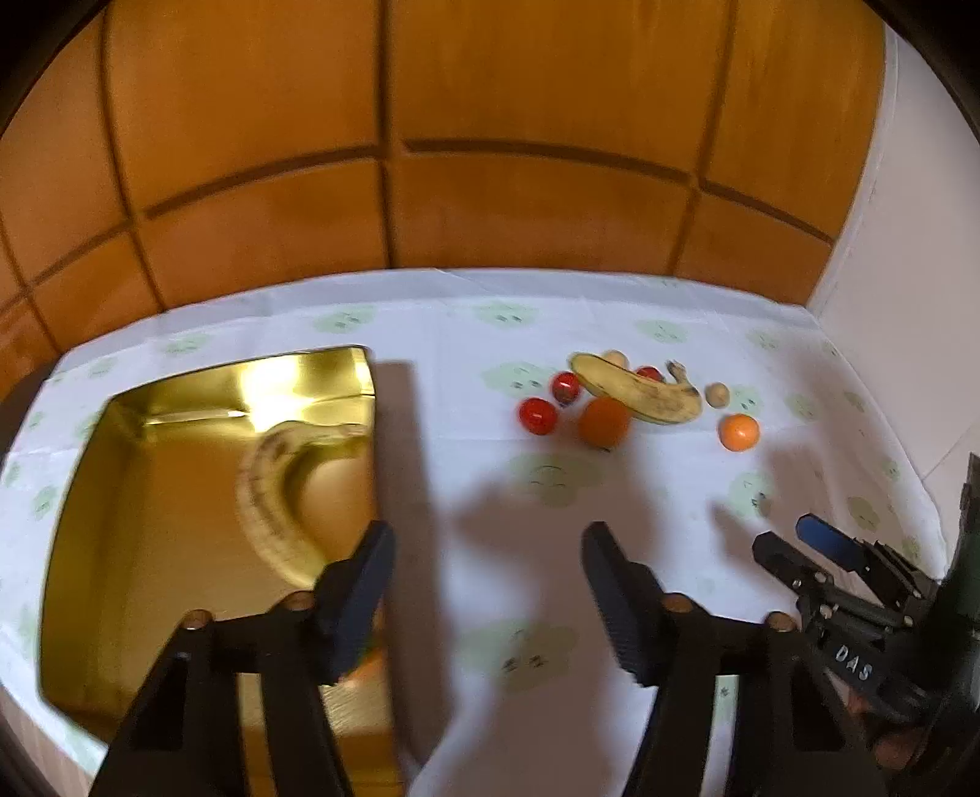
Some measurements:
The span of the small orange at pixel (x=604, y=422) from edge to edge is 4 cm.
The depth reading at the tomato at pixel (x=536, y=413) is 28 cm.
